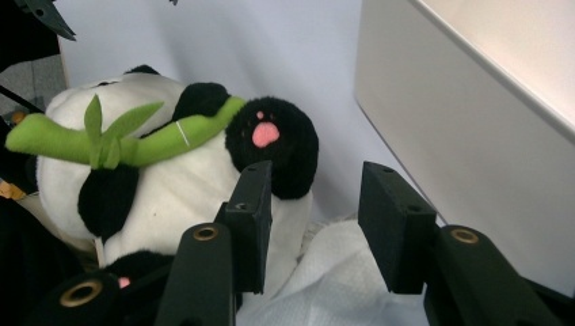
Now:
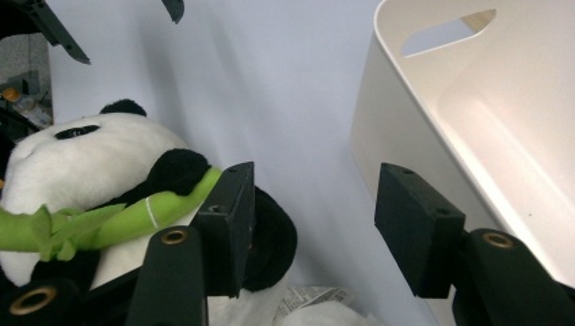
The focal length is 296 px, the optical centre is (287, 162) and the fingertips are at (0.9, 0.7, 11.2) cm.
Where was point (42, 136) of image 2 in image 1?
[73, 89]
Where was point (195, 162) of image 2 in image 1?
[217, 89]
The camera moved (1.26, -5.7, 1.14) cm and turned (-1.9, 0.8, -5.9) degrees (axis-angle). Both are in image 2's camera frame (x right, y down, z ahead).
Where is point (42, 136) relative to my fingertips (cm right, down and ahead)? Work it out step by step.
Match in image 1: (73, 89)
Lens distortion: small
Without the rotation = (73, 89) rotated by (1.9, -0.8, 5.9) degrees = (74, 55)
Disparity in y = 55 - 136 = -81 px
Pixels from centre = 55 - 162 = -107 px
Depth = (focal length × move down - pixels from centre × move ahead) / disparity = (296 × (-5.7) - (-107) × 1.14) / (-81) = (-1687.2 - (-121.98)) / (-81) = -1565.22 / (-81) = 19.3 cm
Right of the camera = (x - centre x) × depth / focal length = (42 - 287) × 19.3 / 296 = -16.0 cm
Down from the camera = (y - centre y) × depth / focal length = (136 - 162) × 19.3 / 296 = -1.7 cm
From the fingertips = (right, down, depth) - fingertips = (-16.0, -1.7, 19.3) - (0.9, 0.7, 11.2) = (-16.9, -2.4, 8.1) cm
Between the fingers? no
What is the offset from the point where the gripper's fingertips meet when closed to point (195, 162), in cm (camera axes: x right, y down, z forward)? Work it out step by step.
Match in image 1: (217, 89)
Lens distortion: small
Without the rotation = (217, 89) rotated by (1.9, -0.8, 5.9) degrees = (220, 71)
Disparity in y = 71 - 162 = -91 px
Pixels from centre = 71 - 162 = -91 px
Depth = (focal length × move down - pixels from centre × move ahead) / disparity = (296 × (-5.7) - (-91) × 1.14) / (-91) = (-1687.2 - (-103.74)) / (-91) = -1583.46 / (-91) = 17.4 cm
Right of the camera = (x - centre x) × depth / focal length = (195 - 287) × 17.4 / 296 = -5.4 cm
Down from the camera = (y - centre y) × depth / focal length = (162 - 162) × 17.4 / 296 = 0.0 cm
From the fingertips = (right, down, depth) - fingertips = (-5.4, 0.0, 17.4) - (0.9, 0.7, 11.2) = (-6.3, -0.7, 6.2) cm
Between the fingers? no
